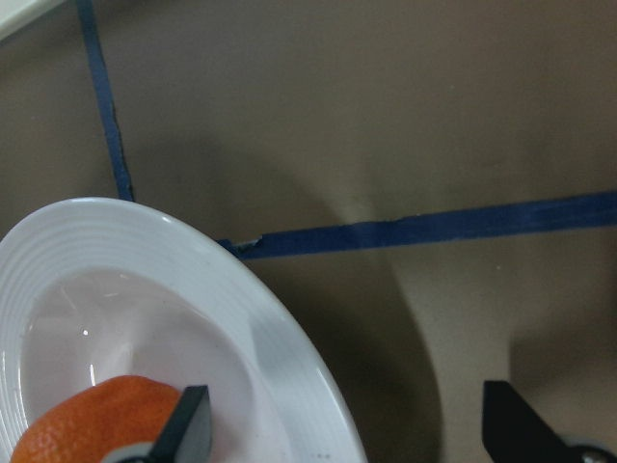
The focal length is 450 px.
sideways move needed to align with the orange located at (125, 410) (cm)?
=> left by 8.8 centimeters
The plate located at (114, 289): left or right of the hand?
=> left
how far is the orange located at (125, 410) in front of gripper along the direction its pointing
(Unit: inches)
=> about 0.9 inches
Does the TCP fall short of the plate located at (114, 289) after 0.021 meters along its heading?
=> yes
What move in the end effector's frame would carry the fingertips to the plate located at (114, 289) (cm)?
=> left by 9.9 centimeters; up by 3.0 centimeters; forward by 4.0 centimeters
